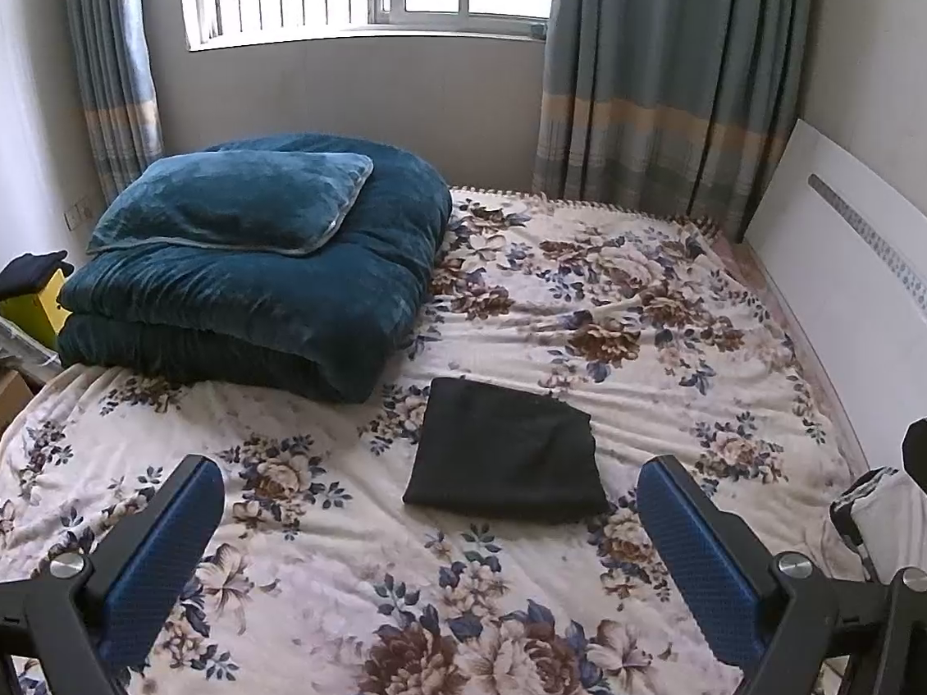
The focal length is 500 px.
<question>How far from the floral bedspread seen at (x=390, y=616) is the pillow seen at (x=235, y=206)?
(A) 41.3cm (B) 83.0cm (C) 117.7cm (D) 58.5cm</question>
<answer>(B)</answer>
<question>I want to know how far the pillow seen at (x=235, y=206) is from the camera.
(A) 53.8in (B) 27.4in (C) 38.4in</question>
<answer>(C)</answer>
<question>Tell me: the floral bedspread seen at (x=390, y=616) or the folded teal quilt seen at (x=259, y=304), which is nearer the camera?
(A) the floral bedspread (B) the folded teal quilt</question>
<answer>(A)</answer>
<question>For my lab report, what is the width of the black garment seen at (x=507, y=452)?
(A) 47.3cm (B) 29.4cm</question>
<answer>(B)</answer>
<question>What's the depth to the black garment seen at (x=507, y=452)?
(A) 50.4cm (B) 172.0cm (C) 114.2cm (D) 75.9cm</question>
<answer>(D)</answer>
